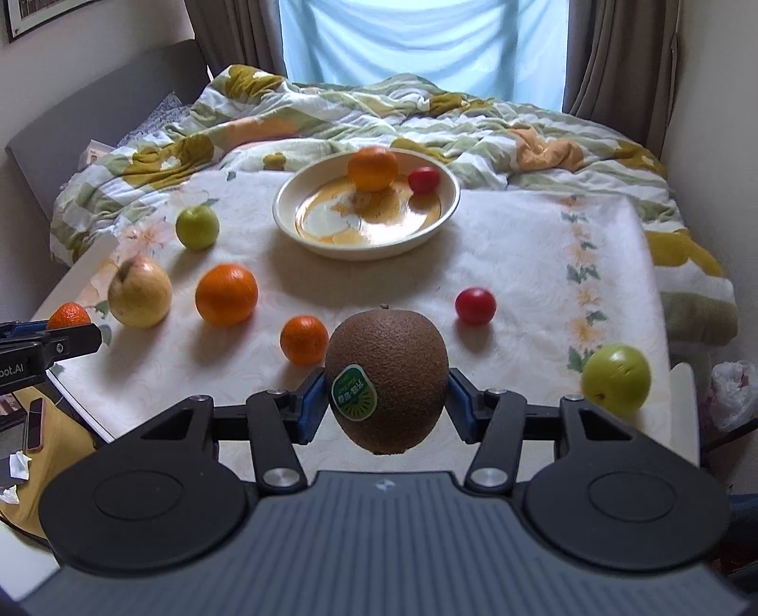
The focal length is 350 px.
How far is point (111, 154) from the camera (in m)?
0.854
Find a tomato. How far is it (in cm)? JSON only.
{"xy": [424, 180], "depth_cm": 38.5}
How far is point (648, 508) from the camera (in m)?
0.038
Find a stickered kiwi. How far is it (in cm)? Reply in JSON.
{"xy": [386, 379], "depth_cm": 11.1}
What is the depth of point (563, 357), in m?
0.251
